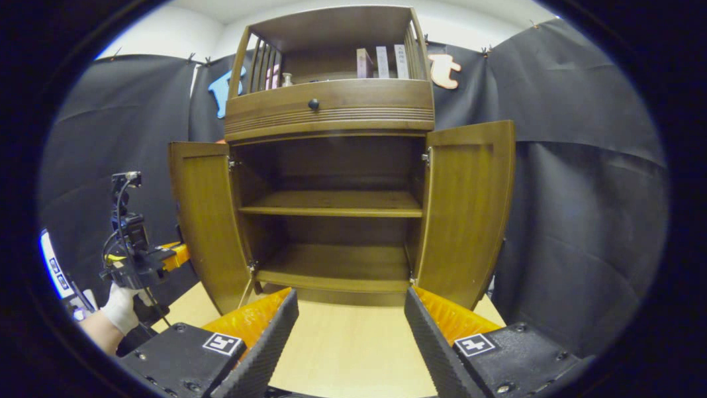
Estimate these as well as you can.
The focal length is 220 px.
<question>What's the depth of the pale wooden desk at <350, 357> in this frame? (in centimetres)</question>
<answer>about 37.9 centimetres</answer>
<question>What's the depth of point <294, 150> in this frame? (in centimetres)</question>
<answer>about 76.1 centimetres</answer>
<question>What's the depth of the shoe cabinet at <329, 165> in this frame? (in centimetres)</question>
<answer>about 78.8 centimetres</answer>
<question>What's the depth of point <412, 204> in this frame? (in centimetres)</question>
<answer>about 57.3 centimetres</answer>
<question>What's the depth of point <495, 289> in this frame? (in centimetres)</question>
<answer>about 95.0 centimetres</answer>
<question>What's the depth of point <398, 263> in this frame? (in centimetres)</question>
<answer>about 71.4 centimetres</answer>
